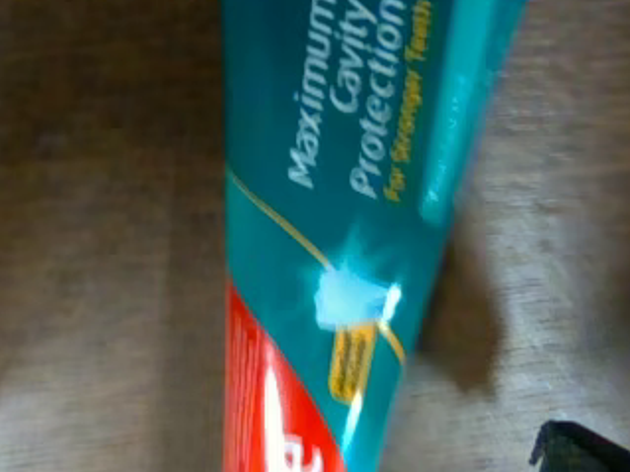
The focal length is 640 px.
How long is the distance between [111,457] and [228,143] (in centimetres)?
6.2

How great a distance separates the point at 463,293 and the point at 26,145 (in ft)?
0.21

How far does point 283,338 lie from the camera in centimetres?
7.8

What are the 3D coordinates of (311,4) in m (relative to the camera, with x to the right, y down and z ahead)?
(-0.001, -0.024, 0.066)

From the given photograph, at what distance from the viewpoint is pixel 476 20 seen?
2.61 inches

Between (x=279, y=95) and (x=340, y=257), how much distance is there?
0.063 feet

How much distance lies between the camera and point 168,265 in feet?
0.29

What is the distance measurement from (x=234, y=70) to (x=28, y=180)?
0.105ft

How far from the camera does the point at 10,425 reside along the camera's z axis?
99 mm

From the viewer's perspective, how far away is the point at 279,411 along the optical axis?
0.269 ft

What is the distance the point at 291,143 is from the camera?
70 millimetres

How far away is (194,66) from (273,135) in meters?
0.01

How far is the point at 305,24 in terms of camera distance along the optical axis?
66 millimetres

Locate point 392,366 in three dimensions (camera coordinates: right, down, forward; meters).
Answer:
(0.009, 0.016, 0.081)

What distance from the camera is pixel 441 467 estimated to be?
0.381 feet

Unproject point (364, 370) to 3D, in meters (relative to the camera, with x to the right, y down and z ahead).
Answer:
(0.006, 0.016, 0.079)

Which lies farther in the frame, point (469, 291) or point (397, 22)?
point (469, 291)

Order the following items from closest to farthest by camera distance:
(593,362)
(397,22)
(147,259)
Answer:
(397,22)
(147,259)
(593,362)

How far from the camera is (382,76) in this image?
6.8 centimetres

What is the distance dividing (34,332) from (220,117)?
4.3 centimetres

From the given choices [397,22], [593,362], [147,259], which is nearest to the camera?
[397,22]

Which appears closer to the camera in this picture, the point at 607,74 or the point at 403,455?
the point at 607,74

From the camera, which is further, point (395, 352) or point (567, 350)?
point (567, 350)
